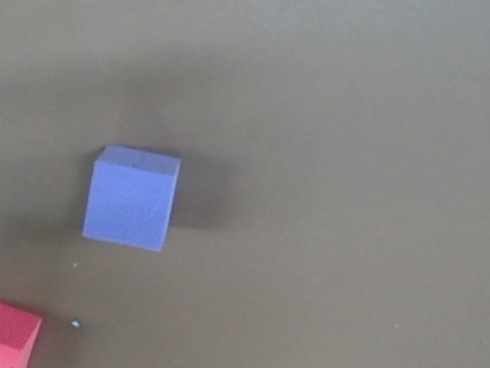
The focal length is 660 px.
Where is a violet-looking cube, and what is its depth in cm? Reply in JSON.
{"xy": [131, 194], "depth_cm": 48.5}
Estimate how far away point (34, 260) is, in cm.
56.4
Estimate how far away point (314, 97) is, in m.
0.52
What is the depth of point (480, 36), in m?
0.50
